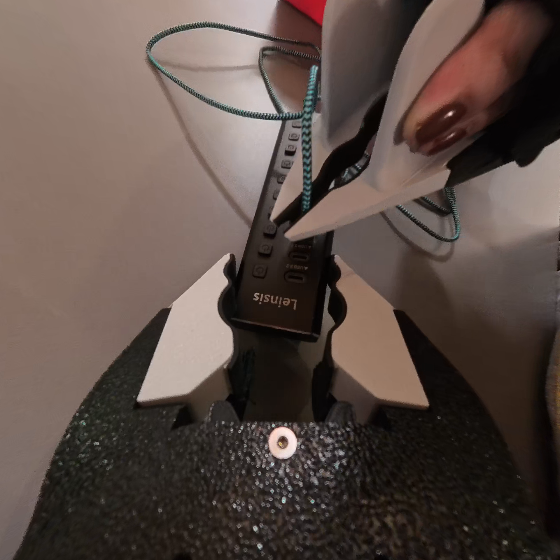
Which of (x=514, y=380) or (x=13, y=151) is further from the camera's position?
(x=514, y=380)

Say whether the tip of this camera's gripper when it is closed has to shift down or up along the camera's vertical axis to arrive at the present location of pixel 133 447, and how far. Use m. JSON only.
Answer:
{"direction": "down", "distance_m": 0.052}

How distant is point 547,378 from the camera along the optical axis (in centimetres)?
17.7

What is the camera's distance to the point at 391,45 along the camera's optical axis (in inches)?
3.22

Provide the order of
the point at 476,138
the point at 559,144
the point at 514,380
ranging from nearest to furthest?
the point at 476,138
the point at 514,380
the point at 559,144

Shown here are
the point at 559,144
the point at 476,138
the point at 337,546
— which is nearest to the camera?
the point at 337,546

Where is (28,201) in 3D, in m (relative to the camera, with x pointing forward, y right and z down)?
(0.137, -0.147, -0.046)

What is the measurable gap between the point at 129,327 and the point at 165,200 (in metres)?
0.086

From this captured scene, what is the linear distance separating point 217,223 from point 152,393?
122mm

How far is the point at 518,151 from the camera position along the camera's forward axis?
80 mm

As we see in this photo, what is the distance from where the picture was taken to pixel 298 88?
0.229m

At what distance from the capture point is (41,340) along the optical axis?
118mm

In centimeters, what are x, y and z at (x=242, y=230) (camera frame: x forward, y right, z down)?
(16.5, -2.6, -3.5)

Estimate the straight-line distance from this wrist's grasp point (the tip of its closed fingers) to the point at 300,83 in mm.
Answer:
197

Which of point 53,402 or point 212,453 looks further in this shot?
point 53,402

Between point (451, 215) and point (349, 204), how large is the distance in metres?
0.190

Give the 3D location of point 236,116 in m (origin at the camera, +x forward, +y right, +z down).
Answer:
(0.198, -0.036, -0.138)

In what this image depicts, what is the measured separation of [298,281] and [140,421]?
0.090 metres

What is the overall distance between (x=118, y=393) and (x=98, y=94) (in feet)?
0.717

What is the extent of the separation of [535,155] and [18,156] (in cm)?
26.1

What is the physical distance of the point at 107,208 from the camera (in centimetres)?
14.7

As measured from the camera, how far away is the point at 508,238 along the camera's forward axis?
231 mm

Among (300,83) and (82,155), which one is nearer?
(82,155)

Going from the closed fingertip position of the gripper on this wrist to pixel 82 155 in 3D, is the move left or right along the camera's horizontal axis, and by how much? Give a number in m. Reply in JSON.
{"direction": "left", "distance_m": 0.130}

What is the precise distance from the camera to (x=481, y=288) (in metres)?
0.201

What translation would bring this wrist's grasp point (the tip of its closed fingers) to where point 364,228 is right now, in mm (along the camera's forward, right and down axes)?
(40, 69, -27)

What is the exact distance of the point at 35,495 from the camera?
100 mm
